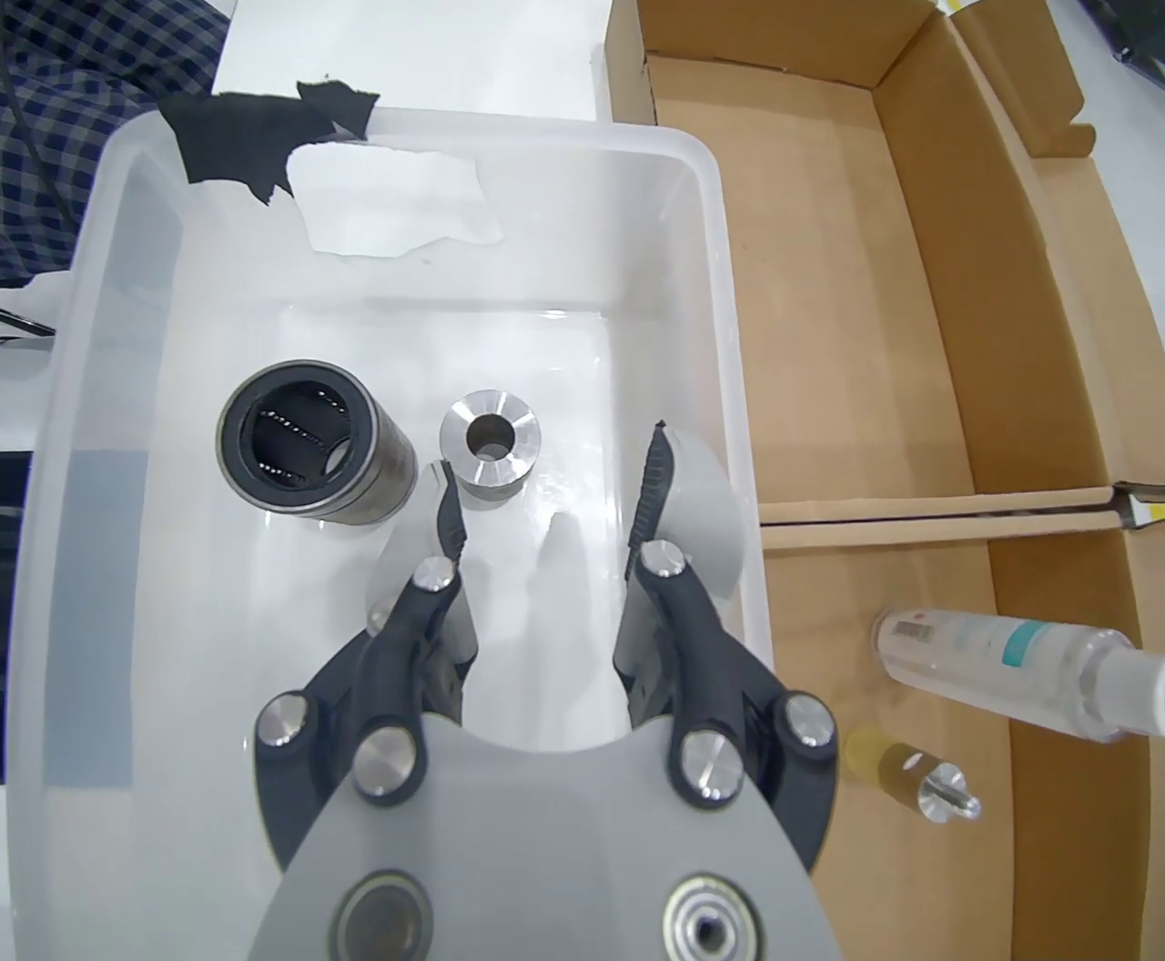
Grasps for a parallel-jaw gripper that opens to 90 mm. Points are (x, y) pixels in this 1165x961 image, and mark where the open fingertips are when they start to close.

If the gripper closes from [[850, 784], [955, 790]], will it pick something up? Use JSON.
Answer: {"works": true}

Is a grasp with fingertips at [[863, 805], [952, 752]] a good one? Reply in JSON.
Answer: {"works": true}

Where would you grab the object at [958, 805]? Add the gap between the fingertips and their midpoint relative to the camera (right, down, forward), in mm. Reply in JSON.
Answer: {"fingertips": [[901, 814], [907, 730]], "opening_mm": 37, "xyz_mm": [153, 138, 180]}

